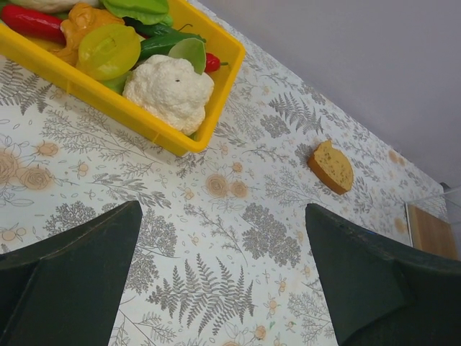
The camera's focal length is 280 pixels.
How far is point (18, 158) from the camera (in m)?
0.320
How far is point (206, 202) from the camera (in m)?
0.425
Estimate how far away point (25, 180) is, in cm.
31.6
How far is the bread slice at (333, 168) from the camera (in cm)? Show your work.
Real span ≈ 11.3 cm
Edges: (315, 149), (351, 188)
Span in pixels = √((351 - 315)² + (188 - 149)²) = 53 px
Depth = focal length · real span / span in pixels = 280 · 11.3 / 53 = 59.7 cm
